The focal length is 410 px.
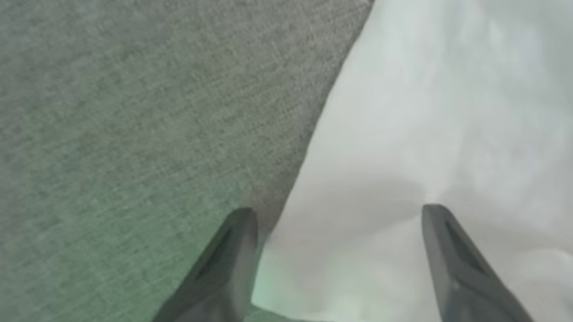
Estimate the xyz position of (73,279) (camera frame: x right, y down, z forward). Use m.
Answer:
(-0.055, 0.031, 0.114)

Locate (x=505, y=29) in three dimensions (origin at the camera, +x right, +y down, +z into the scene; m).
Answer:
(0.062, -0.037, 0.110)

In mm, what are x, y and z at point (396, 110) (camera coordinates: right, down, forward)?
(31, -14, 114)

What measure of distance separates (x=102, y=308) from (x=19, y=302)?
0.020 m

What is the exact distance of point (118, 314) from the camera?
4.55 inches

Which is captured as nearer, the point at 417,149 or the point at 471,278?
the point at 471,278

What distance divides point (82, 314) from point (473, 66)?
126mm

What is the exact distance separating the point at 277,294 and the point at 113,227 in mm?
47

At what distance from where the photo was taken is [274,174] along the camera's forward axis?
0.377ft

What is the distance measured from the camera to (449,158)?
0.116 meters

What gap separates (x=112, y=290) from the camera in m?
0.115

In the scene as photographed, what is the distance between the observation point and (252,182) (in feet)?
0.376

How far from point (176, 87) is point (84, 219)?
41 mm

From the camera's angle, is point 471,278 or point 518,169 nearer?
point 471,278

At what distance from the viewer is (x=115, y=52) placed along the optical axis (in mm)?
110

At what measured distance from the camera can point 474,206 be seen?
11.8 cm

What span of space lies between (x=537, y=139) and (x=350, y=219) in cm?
6.2

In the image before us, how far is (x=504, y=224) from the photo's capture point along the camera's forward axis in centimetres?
11.9

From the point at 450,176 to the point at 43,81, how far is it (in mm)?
109

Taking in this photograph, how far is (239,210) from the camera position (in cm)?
10.4

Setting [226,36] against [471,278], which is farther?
[226,36]
